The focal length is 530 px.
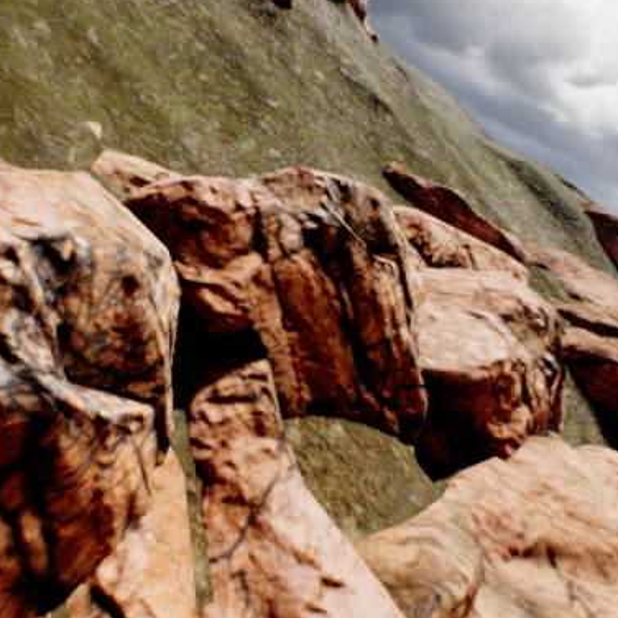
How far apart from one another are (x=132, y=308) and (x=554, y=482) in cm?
2370

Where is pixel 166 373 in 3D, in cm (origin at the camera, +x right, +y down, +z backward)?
(-439, 195, -1628)

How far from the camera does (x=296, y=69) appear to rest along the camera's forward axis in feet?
166

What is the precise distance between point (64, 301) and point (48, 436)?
339cm

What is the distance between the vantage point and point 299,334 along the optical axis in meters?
22.5

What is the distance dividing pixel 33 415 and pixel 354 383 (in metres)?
15.5

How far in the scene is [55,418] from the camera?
11367 millimetres

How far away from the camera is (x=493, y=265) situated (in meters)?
45.1

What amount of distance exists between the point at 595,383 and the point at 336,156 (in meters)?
28.4

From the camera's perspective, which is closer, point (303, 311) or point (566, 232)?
point (303, 311)

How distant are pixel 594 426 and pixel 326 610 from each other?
32.5 meters

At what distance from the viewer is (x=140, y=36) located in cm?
3449

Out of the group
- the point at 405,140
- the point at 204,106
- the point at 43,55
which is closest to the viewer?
the point at 43,55

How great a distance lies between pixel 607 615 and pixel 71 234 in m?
25.9

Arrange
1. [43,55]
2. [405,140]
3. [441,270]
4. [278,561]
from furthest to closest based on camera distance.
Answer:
1. [405,140]
2. [441,270]
3. [43,55]
4. [278,561]

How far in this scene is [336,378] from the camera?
23745 millimetres

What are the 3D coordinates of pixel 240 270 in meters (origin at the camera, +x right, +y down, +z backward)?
(-2.78, -1.63, -21.20)

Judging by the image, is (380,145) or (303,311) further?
(380,145)

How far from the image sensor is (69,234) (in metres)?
13.4

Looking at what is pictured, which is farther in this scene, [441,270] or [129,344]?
[441,270]

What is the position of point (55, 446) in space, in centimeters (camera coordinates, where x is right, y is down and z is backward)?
(-559, 297, -1166)

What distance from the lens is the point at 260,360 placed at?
21095mm

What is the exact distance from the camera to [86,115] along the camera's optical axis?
26042 millimetres
